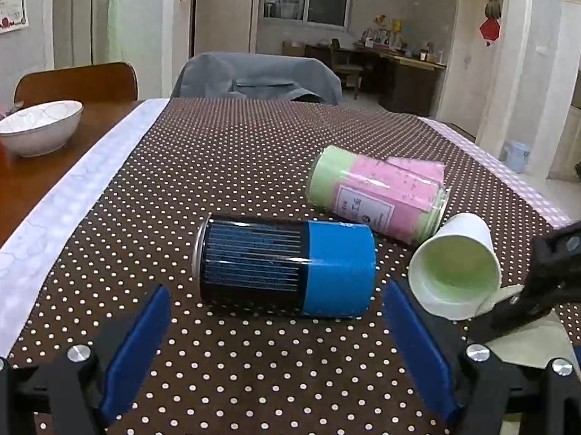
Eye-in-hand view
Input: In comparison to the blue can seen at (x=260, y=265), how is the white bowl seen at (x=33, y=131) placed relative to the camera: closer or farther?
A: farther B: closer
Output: A
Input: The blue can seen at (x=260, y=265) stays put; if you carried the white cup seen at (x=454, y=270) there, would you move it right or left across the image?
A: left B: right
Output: A
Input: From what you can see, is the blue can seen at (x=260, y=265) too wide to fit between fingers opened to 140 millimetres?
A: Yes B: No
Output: B
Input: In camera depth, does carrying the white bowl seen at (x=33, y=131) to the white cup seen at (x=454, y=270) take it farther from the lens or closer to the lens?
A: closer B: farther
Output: A
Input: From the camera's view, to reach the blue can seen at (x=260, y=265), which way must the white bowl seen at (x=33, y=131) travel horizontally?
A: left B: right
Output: B
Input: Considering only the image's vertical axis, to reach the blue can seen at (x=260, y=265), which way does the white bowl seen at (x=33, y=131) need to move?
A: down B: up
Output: A
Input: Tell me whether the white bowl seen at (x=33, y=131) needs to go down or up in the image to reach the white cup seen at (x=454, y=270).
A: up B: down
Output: B
